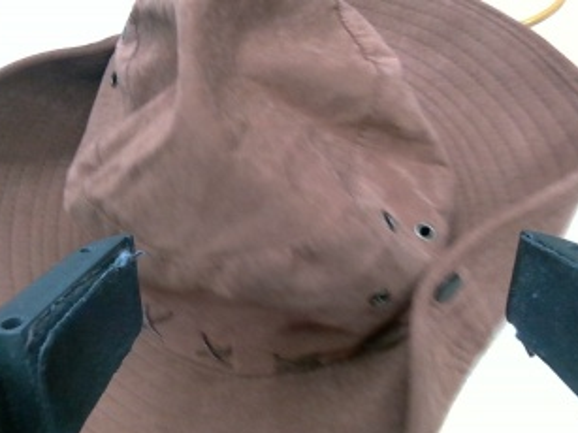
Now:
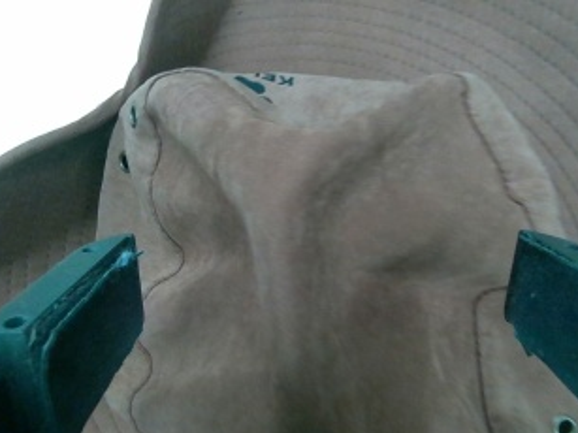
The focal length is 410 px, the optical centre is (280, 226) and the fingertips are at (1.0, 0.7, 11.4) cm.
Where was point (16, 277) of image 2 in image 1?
[12, 176]
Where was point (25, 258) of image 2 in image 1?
[23, 163]
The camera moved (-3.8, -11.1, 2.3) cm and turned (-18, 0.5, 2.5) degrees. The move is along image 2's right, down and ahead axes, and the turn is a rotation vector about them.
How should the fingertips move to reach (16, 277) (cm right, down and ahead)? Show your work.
Match in image 1: (12, 176)
Lens distortion: small
Without the rotation = (12, 176) rotated by (18, -0.5, -2.5) degrees = (-23, 48)
Parallax in y = 48 - 277 = -229 px
Pixels from centre = 48 - 226 = -178 px
Depth = (focal length * move down - pixels from centre * move ahead) / parallax = (410 * (-11.1) - (-178) * 2.3) / (-229) = (-4551 - (-409.4)) / (-229) = -4141.6 / (-229) = 18.1 cm
Right of the camera ≈ -11.8 cm
Down from the camera ≈ 2.3 cm
From the fingertips = (right, down, depth) - fingertips = (-11.8, 2.3, 18.1) - (1.0, 0.7, 11.4) = (-12.8, 1.6, 6.7) cm
Between the fingers? no
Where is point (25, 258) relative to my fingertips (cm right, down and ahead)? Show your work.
Match in image 1: (23, 163)
Lens distortion: small
Without the rotation = (23, 163) rotated by (18, -0.5, -2.5) degrees = (-14, 32)
Parallax in y = 32 - 258 = -226 px
Pixels from centre = 32 - 226 = -194 px
Depth = (focal length * move down - pixels from centre * move ahead) / parallax = (410 * (-11.1) - (-194) * 2.3) / (-226) = (-4551 - (-446.2)) / (-226) = -4104.8 / (-226) = 18.2 cm
Right of the camera = (x - centre x) * depth / focal length = (25 - 280) * 18.2 / 410 = -11.3 cm
Down from the camera = (y - centre y) * depth / focal length = (258 - 226) * 18.2 / 410 = 1.4 cm
From the fingertips = (right, down, depth) - fingertips = (-11.3, 1.4, 18.2) - (1.0, 0.7, 11.4) = (-12.3, 0.7, 6.8) cm
Between the fingers? no
